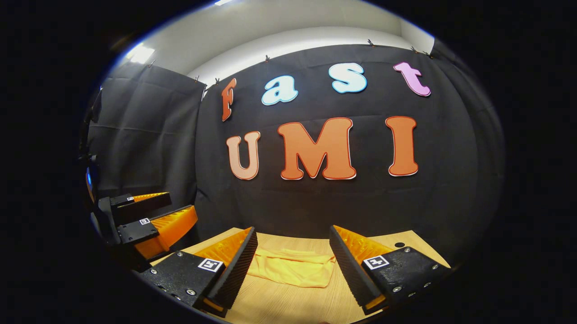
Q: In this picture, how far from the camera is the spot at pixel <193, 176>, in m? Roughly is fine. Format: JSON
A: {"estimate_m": 0.86}
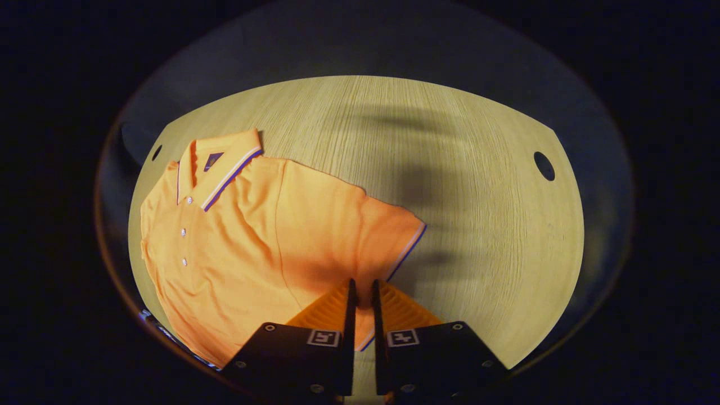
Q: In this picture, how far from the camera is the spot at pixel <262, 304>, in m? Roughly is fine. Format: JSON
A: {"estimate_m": 0.13}
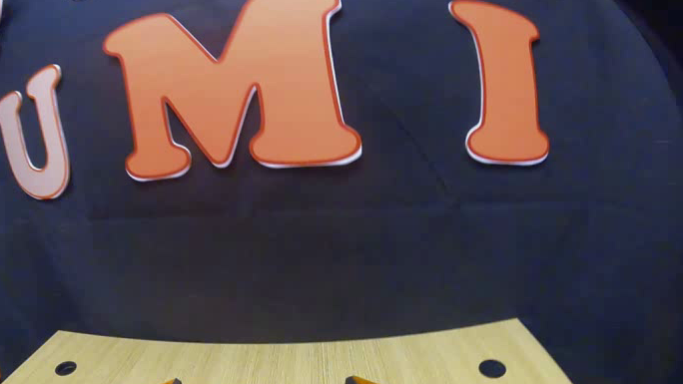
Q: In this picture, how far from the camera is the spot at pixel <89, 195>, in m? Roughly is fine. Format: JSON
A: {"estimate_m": 0.46}
